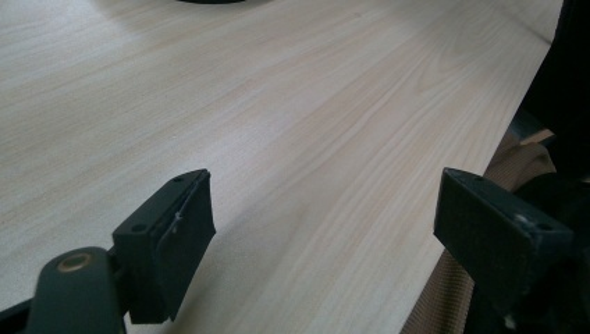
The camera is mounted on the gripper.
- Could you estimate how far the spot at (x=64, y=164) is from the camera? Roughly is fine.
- 5 inches.
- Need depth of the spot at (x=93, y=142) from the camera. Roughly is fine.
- Somewhere near 5 inches.
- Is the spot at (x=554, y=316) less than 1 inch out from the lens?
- nope
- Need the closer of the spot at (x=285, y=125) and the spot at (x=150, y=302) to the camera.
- The spot at (x=150, y=302) is the nearer one.
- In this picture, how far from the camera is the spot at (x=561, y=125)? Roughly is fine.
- It's roughly 48 inches from the lens.
